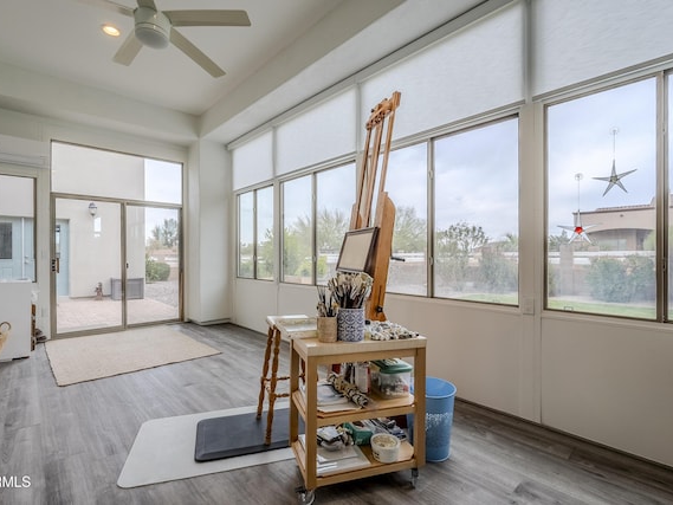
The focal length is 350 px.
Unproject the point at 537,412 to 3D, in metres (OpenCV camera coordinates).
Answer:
(1.43, 1.14, 2.57)

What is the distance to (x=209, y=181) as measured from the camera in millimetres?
6064

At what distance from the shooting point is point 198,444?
7.36 feet

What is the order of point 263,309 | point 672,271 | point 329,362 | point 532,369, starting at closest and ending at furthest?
point 329,362 → point 672,271 → point 532,369 → point 263,309

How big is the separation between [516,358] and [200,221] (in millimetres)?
5115

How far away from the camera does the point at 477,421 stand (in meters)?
2.66

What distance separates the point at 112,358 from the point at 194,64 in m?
3.71

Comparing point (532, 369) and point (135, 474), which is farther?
point (532, 369)

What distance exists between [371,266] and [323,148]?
2651 millimetres

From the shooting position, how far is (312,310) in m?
4.56

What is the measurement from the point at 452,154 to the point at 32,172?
18.0 feet

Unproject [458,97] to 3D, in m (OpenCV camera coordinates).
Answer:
(1.04, -1.33, 3.05)

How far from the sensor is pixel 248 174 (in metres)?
5.86

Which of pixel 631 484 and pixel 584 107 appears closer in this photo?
pixel 631 484

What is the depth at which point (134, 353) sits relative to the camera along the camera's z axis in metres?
4.32

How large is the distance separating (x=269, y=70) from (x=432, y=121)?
2.27 m

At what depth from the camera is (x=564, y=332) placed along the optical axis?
8.08ft

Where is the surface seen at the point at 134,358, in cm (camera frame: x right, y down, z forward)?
(-240, 126, 408)

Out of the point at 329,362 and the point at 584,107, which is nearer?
the point at 329,362

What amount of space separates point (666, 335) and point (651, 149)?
111 centimetres

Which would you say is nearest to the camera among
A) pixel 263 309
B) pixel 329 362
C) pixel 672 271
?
pixel 329 362

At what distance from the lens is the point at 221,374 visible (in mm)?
3617

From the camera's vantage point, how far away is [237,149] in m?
6.19
